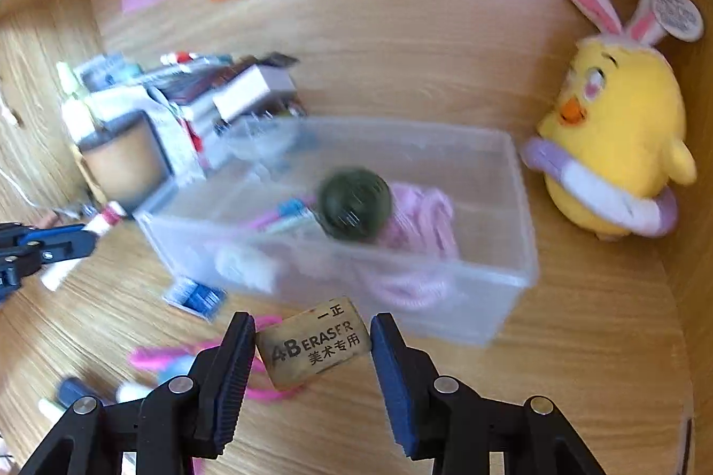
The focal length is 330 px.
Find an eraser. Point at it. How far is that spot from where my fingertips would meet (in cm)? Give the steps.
Where the fingertips would meet: at (313, 332), depth ≈ 12.9 cm
Eraser: at (330, 334), depth ≈ 11.8 cm
Ahead = object depth - fingertip depth = 11.8 - 12.9 = -1.1 cm
Right of the fingertips ≈ 0.6 cm
Down from the fingertips ≈ -0.2 cm
Straight-line distance = √(ahead² + right² + down²) = √((-1.1)² + 0.6² + (-0.2)²) = 1.3 cm
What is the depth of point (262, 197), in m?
0.342
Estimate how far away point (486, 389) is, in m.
0.161
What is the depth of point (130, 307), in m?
0.260
